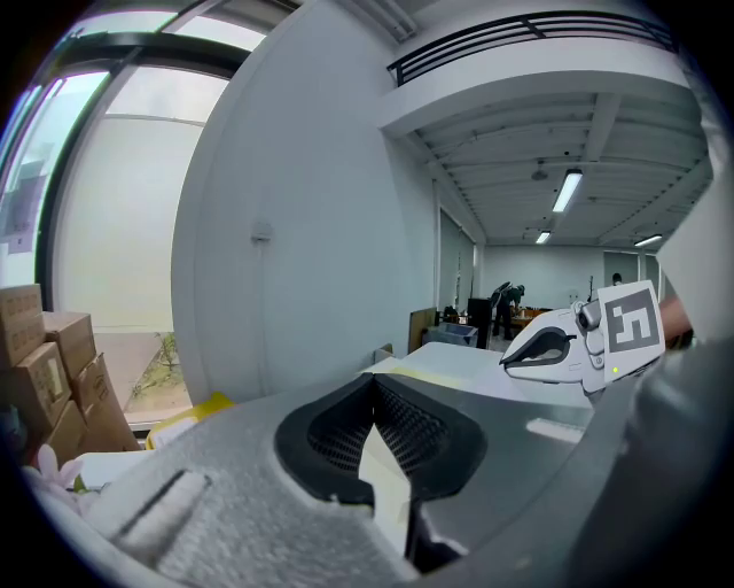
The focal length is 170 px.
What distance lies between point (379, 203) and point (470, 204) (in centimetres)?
279.4

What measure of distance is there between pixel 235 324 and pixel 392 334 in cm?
120.4

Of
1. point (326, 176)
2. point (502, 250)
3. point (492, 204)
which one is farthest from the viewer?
point (502, 250)

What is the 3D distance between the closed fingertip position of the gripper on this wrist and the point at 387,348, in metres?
1.382

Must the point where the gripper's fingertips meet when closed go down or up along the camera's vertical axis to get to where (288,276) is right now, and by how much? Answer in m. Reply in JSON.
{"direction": "up", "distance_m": 0.132}

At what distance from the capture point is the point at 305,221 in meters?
0.848

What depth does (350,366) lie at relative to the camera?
1.154 metres

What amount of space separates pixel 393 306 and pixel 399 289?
6.32 inches

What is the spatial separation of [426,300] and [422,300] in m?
0.096

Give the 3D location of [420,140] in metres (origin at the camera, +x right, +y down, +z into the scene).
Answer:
(0.571, -1.657, 1.494)

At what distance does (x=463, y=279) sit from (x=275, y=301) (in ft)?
13.620

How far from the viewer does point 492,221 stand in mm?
3466

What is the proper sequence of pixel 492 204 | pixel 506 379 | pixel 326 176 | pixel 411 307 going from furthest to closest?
1. pixel 492 204
2. pixel 411 307
3. pixel 326 176
4. pixel 506 379

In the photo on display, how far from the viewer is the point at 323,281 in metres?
0.963

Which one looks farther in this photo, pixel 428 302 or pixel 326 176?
pixel 428 302

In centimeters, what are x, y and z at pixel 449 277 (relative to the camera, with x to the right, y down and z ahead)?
(149.6, -27.2, 302.5)

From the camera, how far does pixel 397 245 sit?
1463mm

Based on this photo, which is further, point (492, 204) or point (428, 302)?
point (492, 204)

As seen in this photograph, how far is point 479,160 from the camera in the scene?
1.673m

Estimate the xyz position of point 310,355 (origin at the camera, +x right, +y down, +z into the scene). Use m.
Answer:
(-0.328, 0.360, 0.922)

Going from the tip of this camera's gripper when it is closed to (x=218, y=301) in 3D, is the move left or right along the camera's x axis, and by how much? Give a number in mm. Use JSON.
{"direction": "left", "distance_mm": 626}

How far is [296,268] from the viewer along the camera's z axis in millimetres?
837

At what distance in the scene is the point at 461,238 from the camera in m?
3.548

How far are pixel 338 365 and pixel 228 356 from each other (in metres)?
0.658

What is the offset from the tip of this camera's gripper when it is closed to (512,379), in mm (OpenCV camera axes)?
(420, 207, 284)

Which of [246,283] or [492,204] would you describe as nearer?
[246,283]

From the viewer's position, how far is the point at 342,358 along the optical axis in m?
1.097
